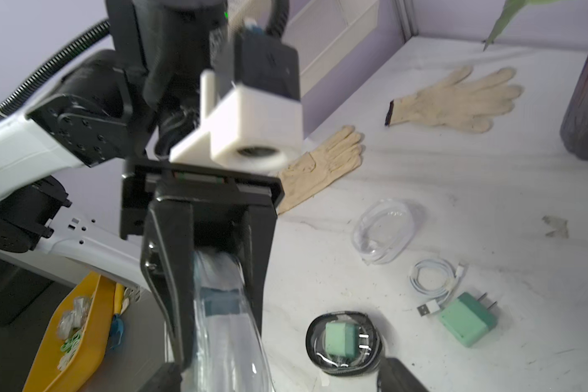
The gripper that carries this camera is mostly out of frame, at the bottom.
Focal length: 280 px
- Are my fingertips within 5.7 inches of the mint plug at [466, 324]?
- no
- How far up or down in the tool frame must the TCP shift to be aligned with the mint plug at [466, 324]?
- down 16.5 centimetres
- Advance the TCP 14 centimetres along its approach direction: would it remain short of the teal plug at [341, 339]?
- yes
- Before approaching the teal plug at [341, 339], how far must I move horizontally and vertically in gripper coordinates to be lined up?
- right 8.9 centimetres and down 23.0 centimetres
